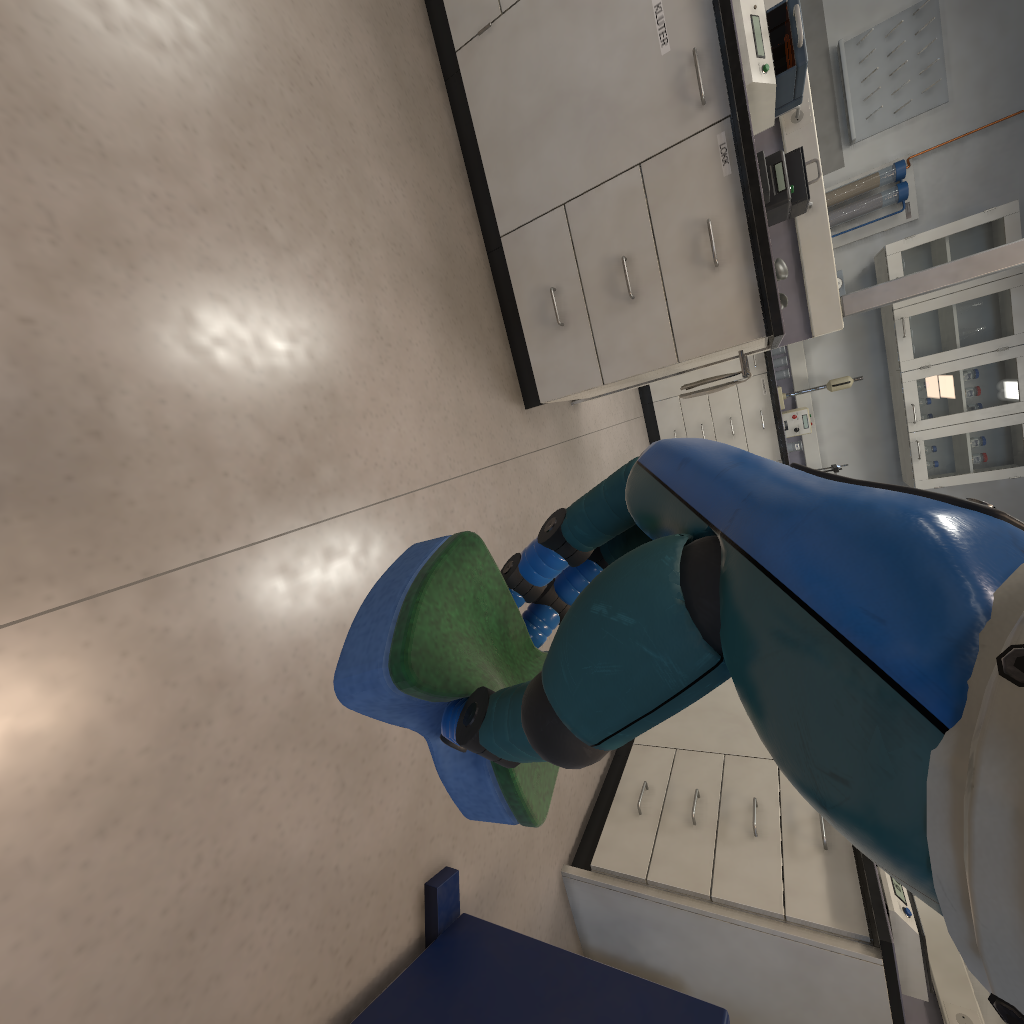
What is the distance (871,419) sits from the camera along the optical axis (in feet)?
11.206

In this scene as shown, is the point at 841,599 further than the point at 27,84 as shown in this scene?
No

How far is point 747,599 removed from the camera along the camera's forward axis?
67mm

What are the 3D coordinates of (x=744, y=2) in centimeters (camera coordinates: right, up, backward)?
(64.9, 142.3, -128.8)

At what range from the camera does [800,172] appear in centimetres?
150.2

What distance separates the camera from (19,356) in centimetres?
60.7

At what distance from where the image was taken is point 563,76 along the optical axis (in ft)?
4.692

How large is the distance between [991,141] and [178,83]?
14.125 ft

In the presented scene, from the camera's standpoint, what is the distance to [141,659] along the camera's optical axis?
671 millimetres

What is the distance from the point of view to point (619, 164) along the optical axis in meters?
1.419

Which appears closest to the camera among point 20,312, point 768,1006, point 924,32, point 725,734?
point 20,312

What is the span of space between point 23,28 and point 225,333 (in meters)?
0.444

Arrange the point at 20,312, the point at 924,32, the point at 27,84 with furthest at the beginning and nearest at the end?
the point at 924,32 → the point at 27,84 → the point at 20,312

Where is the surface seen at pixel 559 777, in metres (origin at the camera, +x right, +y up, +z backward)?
(0.170, -0.953, -1.655)

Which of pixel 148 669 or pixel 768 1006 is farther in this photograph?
pixel 768 1006

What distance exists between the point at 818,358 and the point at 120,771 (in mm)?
4292

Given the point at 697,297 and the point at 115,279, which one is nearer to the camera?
the point at 115,279

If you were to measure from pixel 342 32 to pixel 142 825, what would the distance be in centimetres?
182.8

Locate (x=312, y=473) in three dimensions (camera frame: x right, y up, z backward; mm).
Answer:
(-416, 80, -962)

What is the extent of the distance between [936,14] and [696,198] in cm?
322.9

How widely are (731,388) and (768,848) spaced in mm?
2680

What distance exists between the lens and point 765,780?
1690 mm

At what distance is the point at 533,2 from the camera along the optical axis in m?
1.418
